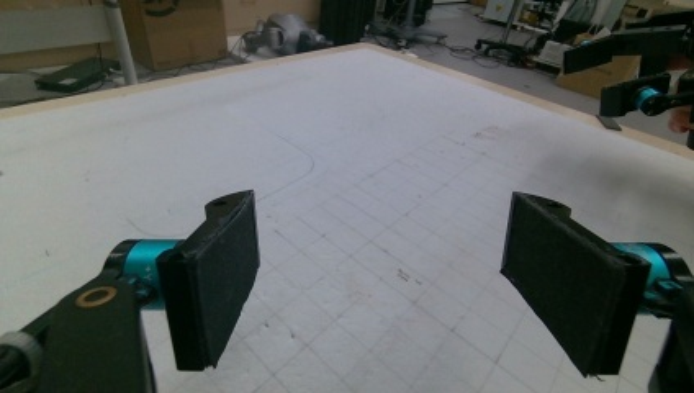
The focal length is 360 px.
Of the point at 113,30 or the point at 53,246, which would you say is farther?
the point at 113,30

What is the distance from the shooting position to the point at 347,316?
0.609ft

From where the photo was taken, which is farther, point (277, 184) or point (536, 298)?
point (277, 184)

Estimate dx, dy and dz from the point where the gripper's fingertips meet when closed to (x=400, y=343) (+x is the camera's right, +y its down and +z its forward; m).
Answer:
(0.017, 0.066, 0.064)

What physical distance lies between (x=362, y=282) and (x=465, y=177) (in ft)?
0.508

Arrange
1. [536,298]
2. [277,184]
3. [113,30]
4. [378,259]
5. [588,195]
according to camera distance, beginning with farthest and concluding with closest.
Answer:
[113,30], [588,195], [277,184], [378,259], [536,298]

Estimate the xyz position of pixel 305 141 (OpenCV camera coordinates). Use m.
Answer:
(-0.039, -0.051, 0.330)

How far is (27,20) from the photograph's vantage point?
1.384 metres

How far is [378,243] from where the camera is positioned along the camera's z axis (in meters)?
0.232

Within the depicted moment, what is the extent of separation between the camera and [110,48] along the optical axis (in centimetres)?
190.1

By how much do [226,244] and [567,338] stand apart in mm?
78

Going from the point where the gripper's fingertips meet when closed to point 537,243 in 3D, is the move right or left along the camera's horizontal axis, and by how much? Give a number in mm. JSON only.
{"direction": "right", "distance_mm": 38}

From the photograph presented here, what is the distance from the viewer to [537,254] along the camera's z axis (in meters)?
0.089

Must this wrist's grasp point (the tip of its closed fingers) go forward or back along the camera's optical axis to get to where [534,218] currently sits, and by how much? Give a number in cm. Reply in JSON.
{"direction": "back", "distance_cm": 2.3}

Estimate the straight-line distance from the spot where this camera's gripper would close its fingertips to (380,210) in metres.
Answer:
0.147

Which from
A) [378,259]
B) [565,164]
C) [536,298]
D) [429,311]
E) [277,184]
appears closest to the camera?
[536,298]

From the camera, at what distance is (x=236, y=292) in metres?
0.085

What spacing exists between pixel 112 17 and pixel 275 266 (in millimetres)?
1848

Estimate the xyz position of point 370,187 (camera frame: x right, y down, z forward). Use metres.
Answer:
(0.018, -0.007, 0.282)

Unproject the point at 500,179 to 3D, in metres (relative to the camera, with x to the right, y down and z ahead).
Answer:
(0.134, -0.015, 0.312)

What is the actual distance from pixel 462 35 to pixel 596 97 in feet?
5.173

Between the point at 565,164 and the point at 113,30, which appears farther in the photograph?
the point at 113,30

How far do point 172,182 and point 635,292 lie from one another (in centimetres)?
26.8

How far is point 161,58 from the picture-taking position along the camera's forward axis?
6.901ft

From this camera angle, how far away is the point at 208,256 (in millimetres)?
71

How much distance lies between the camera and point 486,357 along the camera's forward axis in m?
0.175
